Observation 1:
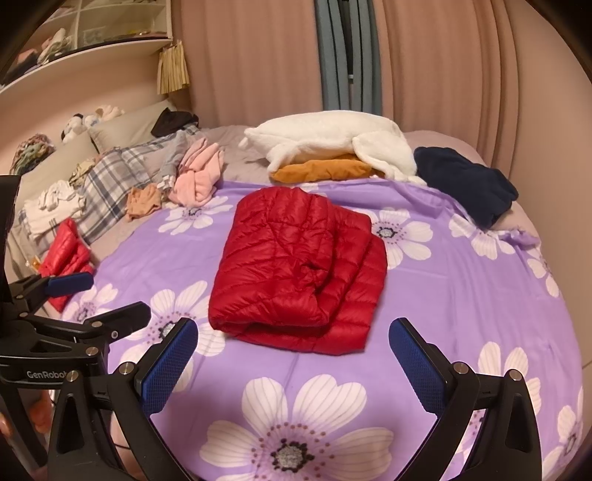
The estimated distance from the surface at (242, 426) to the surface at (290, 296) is 7.5 inches.
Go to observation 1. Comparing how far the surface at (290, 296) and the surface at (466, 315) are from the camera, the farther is the surface at (466, 315).
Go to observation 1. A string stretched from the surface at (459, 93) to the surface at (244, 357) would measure 60.9 inches.
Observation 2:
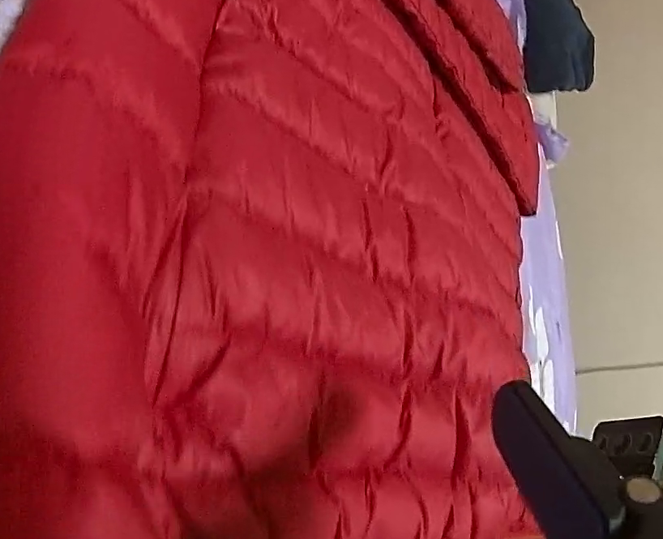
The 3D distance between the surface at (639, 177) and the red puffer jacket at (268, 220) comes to 52.1 inches.
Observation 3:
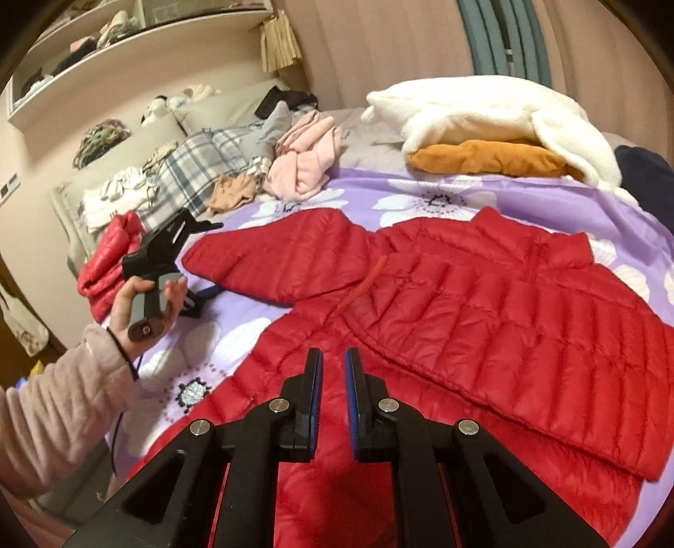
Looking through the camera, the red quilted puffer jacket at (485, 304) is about 8.1 inches away.
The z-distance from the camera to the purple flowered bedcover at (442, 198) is 17.9 inches.
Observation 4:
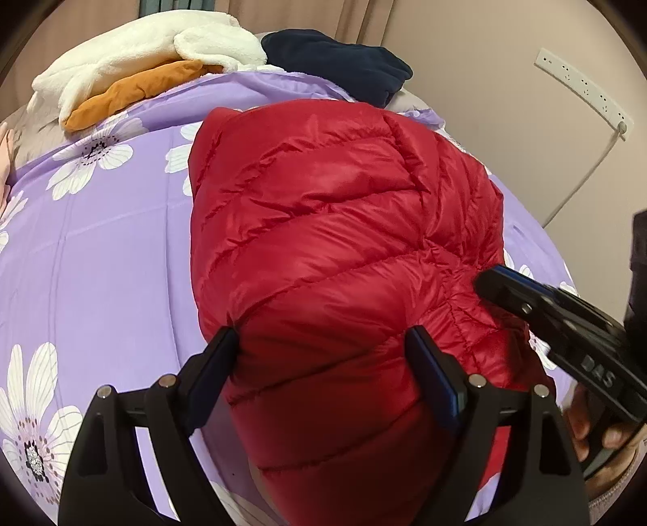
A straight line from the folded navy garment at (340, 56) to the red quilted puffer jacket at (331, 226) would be 19.6 inches long.
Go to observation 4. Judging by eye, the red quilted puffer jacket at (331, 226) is 4.2 inches from the camera.
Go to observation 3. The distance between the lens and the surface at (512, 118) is 12.3 inches.
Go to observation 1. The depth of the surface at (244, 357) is 12.5 inches.
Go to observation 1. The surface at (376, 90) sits 39.6 inches from the camera.
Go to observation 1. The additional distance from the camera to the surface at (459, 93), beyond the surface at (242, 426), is 22.2 inches.
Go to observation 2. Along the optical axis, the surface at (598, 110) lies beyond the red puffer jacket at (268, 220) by 44.1 inches.
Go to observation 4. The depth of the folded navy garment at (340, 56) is 15.0 inches.
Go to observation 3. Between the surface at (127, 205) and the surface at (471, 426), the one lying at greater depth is the surface at (127, 205).
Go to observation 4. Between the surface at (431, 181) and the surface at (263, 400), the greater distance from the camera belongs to the surface at (431, 181).
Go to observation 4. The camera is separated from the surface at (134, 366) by 5.6 inches.
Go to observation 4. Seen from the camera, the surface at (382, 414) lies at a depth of 3.4 inches.
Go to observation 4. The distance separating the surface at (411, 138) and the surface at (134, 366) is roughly 10.0 inches.
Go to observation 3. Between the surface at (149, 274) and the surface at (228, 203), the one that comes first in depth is the surface at (149, 274).
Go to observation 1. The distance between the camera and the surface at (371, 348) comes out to 12.2 inches.
